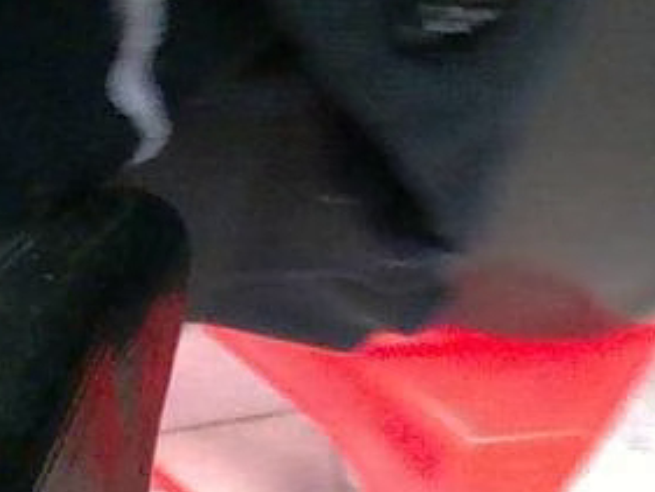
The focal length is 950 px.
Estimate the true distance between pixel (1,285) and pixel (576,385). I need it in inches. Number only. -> 11.1
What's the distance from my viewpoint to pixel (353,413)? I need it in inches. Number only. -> 13.4
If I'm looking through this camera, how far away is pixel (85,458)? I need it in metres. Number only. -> 0.065
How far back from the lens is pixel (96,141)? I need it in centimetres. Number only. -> 9.0
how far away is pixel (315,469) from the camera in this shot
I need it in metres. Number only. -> 0.731
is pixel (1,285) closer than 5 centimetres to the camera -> no
